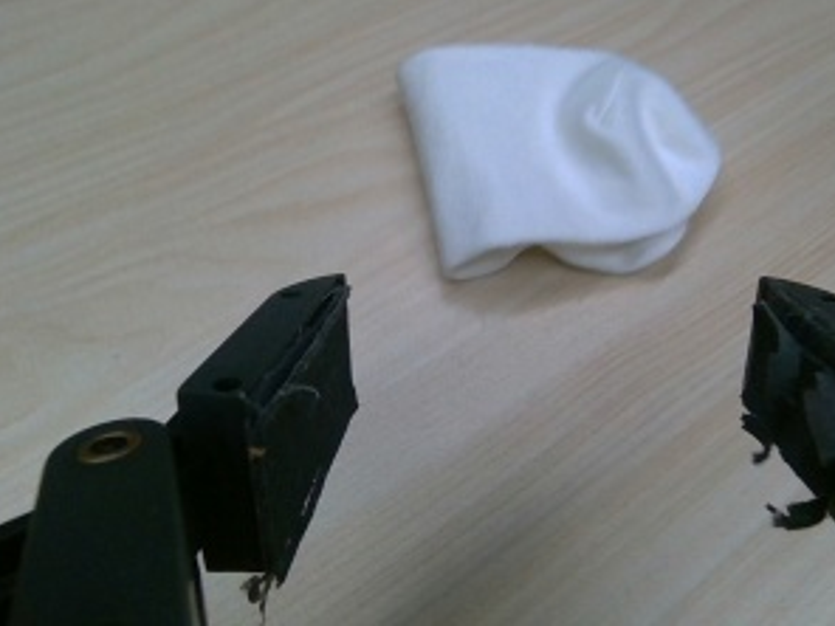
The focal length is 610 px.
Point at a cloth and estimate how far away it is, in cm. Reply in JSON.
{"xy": [568, 150], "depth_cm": 18.1}
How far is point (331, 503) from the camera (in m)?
0.139
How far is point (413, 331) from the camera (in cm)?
16.3
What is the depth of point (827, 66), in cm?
23.4
